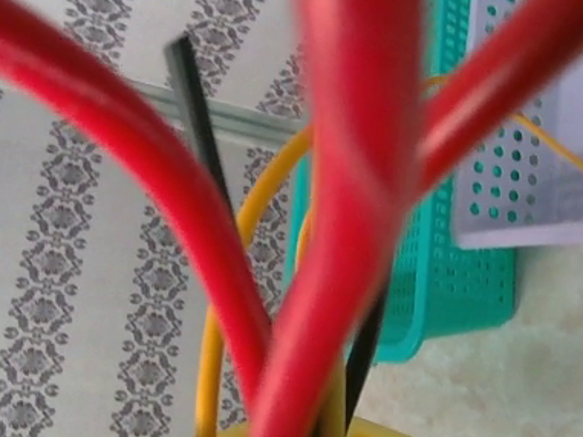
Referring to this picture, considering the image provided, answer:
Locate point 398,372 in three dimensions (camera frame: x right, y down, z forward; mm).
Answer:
(105, 150, 585)

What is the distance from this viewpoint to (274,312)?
83.6cm

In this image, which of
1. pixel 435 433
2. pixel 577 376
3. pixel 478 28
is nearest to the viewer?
pixel 577 376

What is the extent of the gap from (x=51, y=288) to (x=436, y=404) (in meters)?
0.476

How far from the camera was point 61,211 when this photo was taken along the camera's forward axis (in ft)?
2.518

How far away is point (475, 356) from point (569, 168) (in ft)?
0.552

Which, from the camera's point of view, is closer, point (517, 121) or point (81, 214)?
point (517, 121)

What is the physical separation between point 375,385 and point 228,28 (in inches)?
17.28

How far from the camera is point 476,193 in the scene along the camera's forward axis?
1.334 feet

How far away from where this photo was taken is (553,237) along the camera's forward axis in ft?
1.046

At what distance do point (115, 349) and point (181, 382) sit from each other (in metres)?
0.092

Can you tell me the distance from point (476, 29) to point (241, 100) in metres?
0.478

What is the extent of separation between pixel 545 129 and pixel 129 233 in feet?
1.777

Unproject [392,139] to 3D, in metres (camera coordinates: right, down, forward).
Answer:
(0.007, -0.005, 0.039)

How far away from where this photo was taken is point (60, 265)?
74.7 centimetres

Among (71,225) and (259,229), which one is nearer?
(71,225)

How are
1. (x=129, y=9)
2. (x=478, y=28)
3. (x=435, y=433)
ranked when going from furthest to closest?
1. (x=129, y=9)
2. (x=435, y=433)
3. (x=478, y=28)

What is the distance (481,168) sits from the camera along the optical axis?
0.412 m

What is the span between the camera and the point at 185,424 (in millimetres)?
747

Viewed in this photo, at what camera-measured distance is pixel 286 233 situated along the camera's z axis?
88.0 cm

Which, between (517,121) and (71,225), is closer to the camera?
(517,121)

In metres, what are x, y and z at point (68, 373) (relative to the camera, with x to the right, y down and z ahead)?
(-0.264, 0.183, 0.714)

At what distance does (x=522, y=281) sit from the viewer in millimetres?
448
